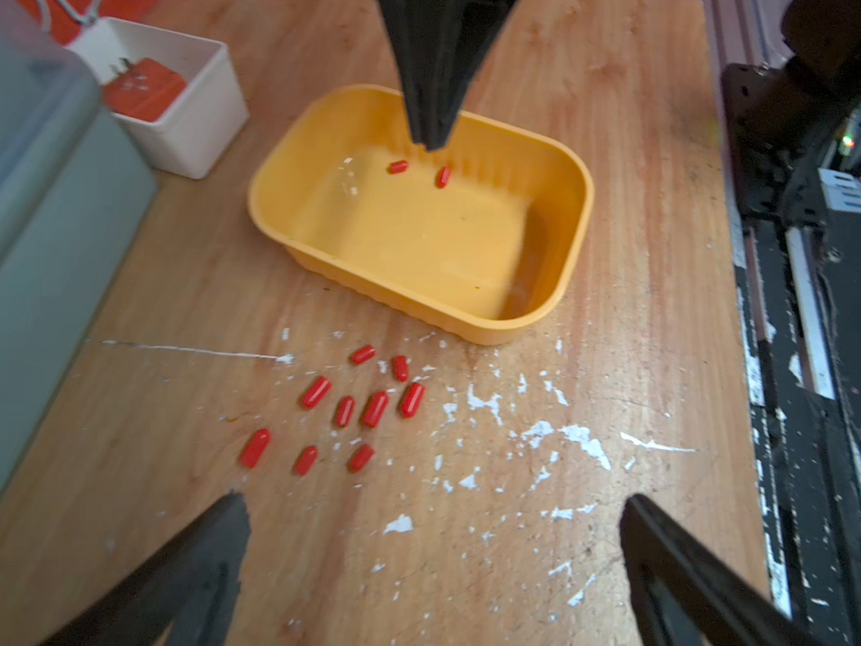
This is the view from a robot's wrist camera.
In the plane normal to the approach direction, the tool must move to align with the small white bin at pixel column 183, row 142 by 21.8 centimetres left and 5.0 centimetres up.
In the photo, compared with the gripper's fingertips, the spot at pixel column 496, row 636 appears lower.
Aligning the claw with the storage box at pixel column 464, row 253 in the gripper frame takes 3.2 centimetres right and 3.1 centimetres down.
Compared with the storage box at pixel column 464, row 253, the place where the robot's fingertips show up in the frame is lower.
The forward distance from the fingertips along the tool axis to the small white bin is 29.6 centimetres.
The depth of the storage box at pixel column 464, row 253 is 33.4 centimetres.
